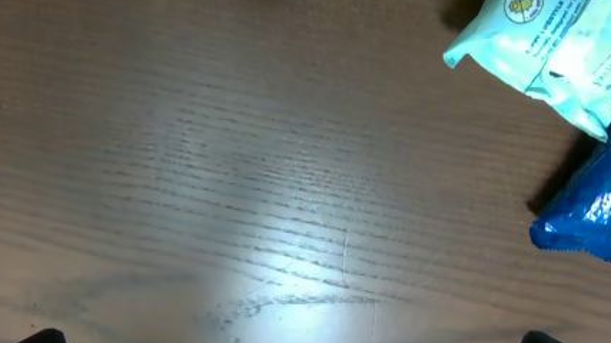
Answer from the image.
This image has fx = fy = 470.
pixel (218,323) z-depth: 11 inches
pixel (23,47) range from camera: 8 inches
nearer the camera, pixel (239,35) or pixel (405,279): Pixel (239,35)
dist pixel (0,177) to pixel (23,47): 3 inches
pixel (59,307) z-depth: 10 inches
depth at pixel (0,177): 9 inches
